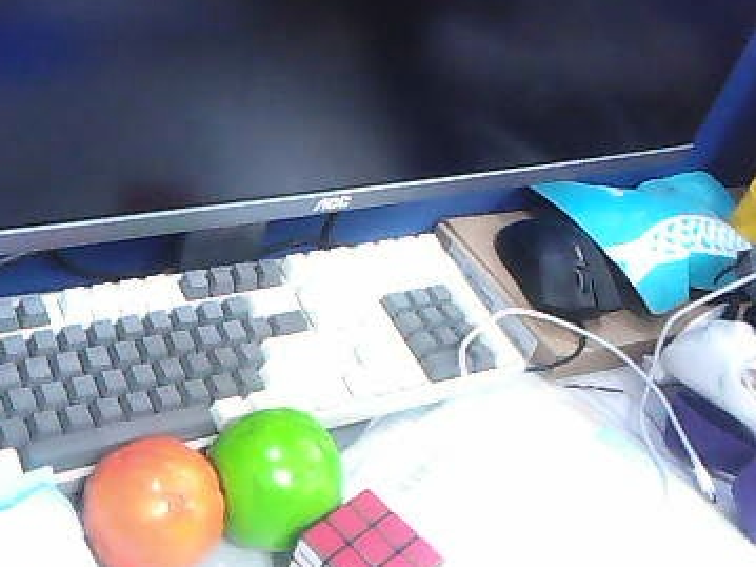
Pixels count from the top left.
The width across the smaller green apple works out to 6.6 centimetres.
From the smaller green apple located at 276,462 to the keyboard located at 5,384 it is 16.7 centimetres.
